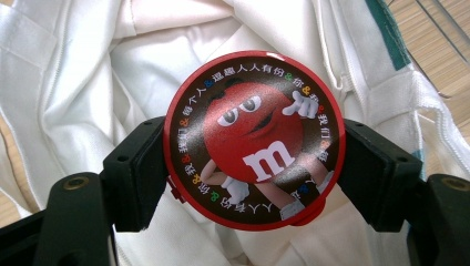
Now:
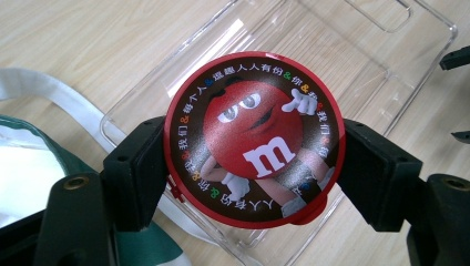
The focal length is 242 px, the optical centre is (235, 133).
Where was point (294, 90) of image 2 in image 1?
moved
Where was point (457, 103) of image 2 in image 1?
out of view
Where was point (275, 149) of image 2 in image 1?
moved
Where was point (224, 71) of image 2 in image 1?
moved
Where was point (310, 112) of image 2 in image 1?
moved
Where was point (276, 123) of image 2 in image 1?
moved
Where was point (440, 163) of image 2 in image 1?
out of view
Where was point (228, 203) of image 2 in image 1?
moved
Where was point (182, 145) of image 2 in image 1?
moved
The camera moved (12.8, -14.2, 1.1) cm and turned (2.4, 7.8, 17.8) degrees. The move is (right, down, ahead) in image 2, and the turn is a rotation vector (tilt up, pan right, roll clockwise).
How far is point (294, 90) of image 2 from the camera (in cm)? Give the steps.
Match in image 1: it moved, so can't triangulate
Estimated depth ≈ 8.0 cm
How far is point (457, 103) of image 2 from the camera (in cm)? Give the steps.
Match in image 1: out of view, so can't triangulate
Estimated depth ≈ 27.7 cm
